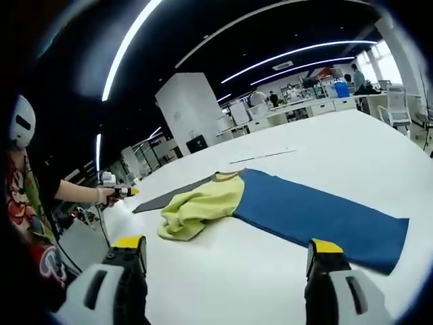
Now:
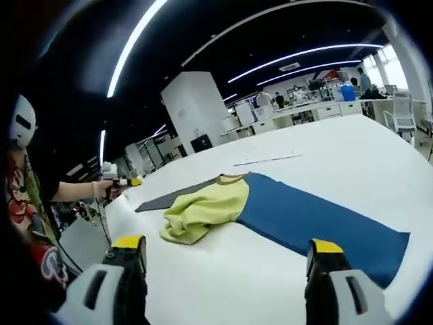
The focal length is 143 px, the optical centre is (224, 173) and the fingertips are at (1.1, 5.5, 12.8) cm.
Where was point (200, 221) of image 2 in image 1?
[196, 217]
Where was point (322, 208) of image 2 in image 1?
[318, 200]
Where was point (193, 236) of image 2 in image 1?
[190, 232]
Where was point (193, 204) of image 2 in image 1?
[189, 201]
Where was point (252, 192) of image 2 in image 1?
[248, 187]
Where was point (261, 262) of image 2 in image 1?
[259, 255]
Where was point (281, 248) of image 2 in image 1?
[278, 240]
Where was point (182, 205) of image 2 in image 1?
[178, 202]
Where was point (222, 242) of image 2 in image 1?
[219, 237]
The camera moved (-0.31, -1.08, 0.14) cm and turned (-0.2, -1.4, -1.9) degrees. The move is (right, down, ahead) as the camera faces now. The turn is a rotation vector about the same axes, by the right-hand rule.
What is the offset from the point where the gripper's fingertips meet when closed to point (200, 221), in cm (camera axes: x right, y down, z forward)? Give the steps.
In image 1: (196, 217)
Lens distortion: small
Without the rotation = (196, 217) rotated by (0.2, 1.4, 1.9) degrees = (198, 215)
Shift in y = 215 − 221 = -6 px, too small to triangulate
Depth ≈ 26.1 cm
Right of the camera ≈ -4.7 cm
Down from the camera ≈ 9.2 cm
From the fingertips = (right, down, depth) − fingertips = (-4.7, 9.2, 26.1) − (1.1, 5.5, 12.8) = (-5.8, 3.7, 13.3) cm
Between the fingers? no
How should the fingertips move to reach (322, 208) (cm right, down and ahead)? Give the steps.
In image 1: (318, 200)
Lens distortion: too large to triangulate
Depth ≈ 19.4 cm
Right of the camera ≈ 16.3 cm
Down from the camera ≈ 5.9 cm
From the fingertips = (right, down, depth) − fingertips = (16.3, 5.9, 19.4) − (1.1, 5.5, 12.8) = (15.2, 0.4, 6.6) cm
Between the fingers? no
